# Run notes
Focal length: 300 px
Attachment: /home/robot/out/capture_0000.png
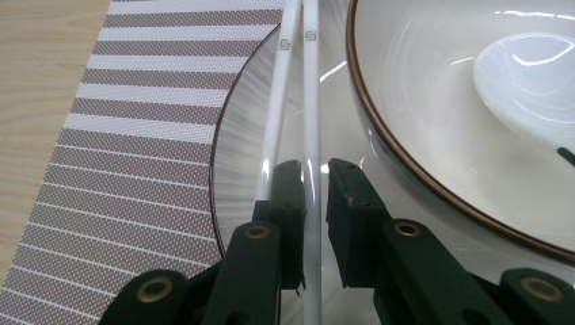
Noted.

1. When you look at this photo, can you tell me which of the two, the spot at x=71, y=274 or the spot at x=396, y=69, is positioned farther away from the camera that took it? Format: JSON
{"estimate": "spot at x=71, y=274"}
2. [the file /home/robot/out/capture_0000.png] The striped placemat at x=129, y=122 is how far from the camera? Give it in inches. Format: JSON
{"estimate_in": 7.2}
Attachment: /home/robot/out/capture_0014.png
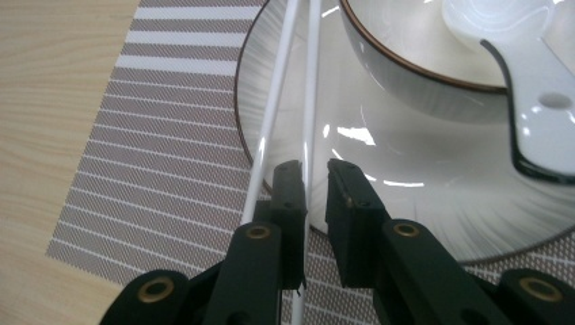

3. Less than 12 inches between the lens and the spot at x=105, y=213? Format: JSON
{"estimate": true}
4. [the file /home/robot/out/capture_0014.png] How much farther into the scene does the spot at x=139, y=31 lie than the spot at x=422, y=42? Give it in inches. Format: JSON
{"estimate_in": 3.5}
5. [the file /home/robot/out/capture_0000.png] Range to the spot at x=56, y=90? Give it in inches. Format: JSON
{"estimate_in": 8.1}
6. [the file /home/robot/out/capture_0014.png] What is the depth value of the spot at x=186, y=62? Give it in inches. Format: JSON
{"estimate_in": 8.6}
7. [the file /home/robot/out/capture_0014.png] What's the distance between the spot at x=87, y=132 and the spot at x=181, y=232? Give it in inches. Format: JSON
{"estimate_in": 4.8}
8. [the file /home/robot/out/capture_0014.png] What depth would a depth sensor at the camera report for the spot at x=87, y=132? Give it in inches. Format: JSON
{"estimate_in": 9.1}
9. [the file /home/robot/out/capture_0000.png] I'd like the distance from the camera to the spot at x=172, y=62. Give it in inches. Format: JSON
{"estimate_in": 7.4}
